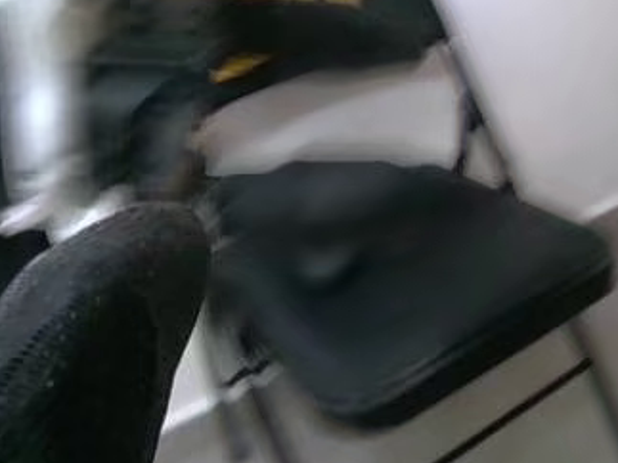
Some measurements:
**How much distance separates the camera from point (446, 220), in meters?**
The depth is 0.884 m.

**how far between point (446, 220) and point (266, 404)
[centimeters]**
About 29.2 cm, straight-line.

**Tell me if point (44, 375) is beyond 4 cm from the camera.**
yes

